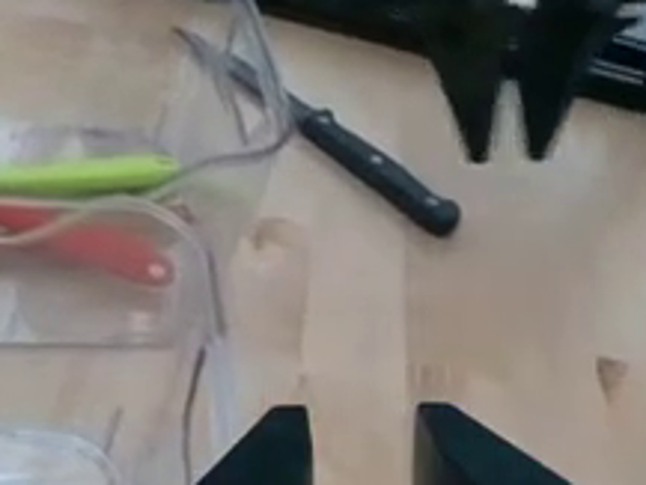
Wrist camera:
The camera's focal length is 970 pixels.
From where the camera stands, is the spot at pixel x=623, y=284 or the spot at pixel x=230, y=322 closer?
the spot at pixel x=230, y=322

Range to the spot at pixel x=543, y=4? Write numbers in words.
eighteen inches

Next, the distance between the spot at pixel x=543, y=4 and the spot at pixel x=230, y=322. Write numbers in words.
eight inches

depth from camera for the spot at pixel x=16, y=302
Write numbers in words.
fifteen inches

Determine whether the spot at pixel x=305, y=46 or the spot at pixel x=370, y=426 is closer to the camera.
the spot at pixel x=370, y=426

Tell me if the spot at pixel x=108, y=284 is beyond 30 inches from the camera. Yes or no?
no

What's the spatial distance between the spot at pixel x=305, y=46 and the spot at pixel x=623, y=284? Write numbers in words.
ten inches

distance the spot at pixel x=16, y=302 and the spot at pixel x=370, y=426
Write numbers in words.
six inches

